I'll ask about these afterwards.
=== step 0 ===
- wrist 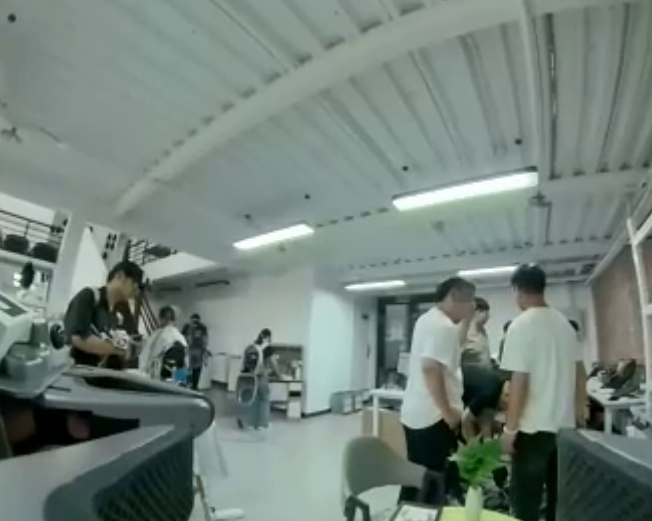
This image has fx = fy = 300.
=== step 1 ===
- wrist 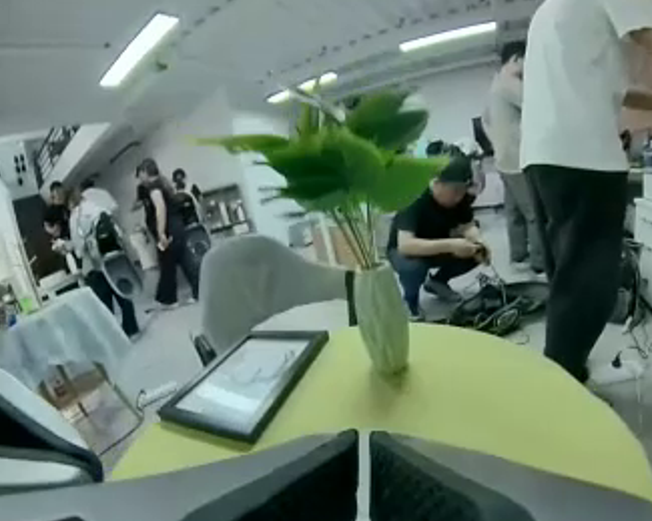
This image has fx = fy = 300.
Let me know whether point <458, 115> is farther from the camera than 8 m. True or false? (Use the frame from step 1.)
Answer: False.
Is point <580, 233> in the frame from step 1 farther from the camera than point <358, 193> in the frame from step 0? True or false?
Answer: False.
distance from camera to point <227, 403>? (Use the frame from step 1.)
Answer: Approximately 0.33 m.
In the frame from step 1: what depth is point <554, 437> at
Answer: Approximately 0.18 m.
